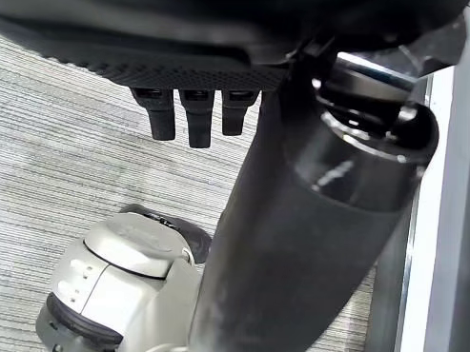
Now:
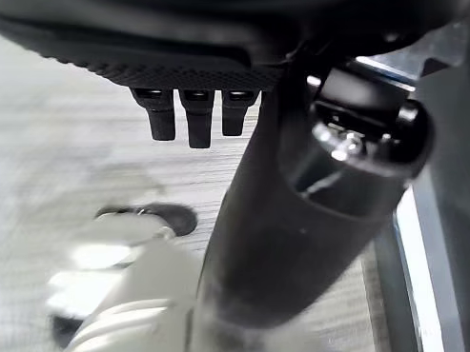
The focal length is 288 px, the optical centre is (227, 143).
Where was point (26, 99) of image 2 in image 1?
hidden
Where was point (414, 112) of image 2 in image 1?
on the gripper
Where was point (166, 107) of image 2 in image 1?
on the gripper
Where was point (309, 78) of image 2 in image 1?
moved
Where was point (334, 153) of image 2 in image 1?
moved
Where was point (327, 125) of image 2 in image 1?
moved
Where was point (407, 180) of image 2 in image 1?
on the gripper
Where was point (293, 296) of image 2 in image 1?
on the gripper
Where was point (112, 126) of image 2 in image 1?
hidden
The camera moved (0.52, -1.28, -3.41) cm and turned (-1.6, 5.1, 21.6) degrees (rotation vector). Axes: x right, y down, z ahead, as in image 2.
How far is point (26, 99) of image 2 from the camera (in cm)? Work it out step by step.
Match in image 1: hidden, so can't triangulate
Depth by eye ≈ 57.2 cm
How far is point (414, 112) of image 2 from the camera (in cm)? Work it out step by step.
Match in image 1: it moves with the camera, so can't triangulate
Depth by eye ≈ 6.7 cm
